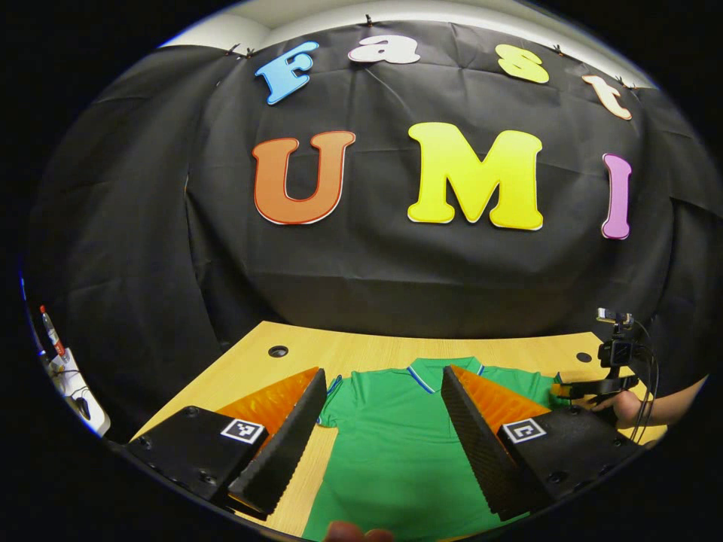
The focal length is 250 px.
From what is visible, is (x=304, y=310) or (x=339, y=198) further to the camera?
(x=304, y=310)

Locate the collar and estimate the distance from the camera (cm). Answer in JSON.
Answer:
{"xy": [437, 370], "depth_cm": 46.4}

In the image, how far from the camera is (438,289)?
57.2 cm

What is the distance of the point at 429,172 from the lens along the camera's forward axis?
0.513 metres

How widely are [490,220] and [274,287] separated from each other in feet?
2.024

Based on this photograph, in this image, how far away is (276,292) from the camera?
0.675 meters

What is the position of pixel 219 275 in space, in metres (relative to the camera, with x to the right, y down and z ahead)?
(-0.463, 0.015, 0.684)

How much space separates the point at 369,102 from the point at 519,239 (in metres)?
0.573

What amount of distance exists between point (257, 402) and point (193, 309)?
746 millimetres

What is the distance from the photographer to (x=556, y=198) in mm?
422

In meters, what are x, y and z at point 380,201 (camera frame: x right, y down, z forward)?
(0.044, -0.192, 0.560)

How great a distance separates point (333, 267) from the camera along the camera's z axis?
621 mm

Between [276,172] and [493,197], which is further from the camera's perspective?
[276,172]

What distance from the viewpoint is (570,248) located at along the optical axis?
0.446 meters

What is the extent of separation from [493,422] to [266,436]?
0.307 feet

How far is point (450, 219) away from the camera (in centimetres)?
53.0

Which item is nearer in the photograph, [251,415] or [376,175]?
[251,415]

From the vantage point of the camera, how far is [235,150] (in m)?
0.583
